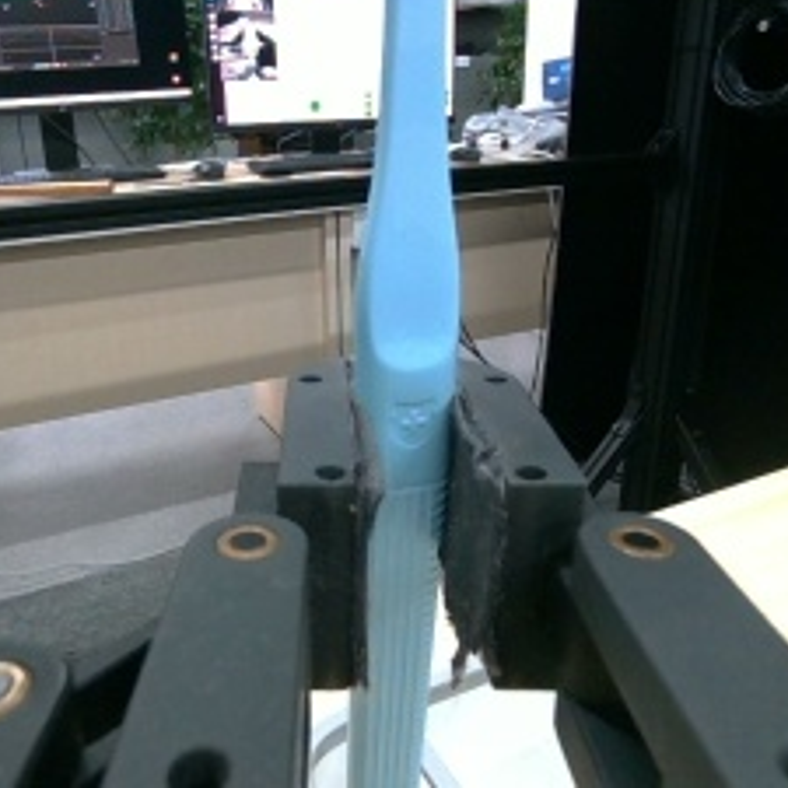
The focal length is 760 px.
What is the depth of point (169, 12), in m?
1.592
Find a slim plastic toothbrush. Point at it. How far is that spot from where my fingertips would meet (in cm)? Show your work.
Where the fingertips would meet: pixel (405, 411), depth ≈ 11.2 cm
Slim plastic toothbrush: pixel (411, 253), depth ≈ 8.7 cm
Ahead = object depth - fingertip depth = 8.7 - 11.2 = -2.5 cm
Right of the fingertips ≈ -0.2 cm
Down from the fingertips ≈ -1.9 cm
Total distance = sqrt(ahead^2 + right^2 + down^2) = sqrt((-2.5)^2 + (-0.2)^2 + (-1.9)^2) = 3.1 cm
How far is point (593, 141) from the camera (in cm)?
127.5
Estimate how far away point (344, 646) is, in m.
0.080
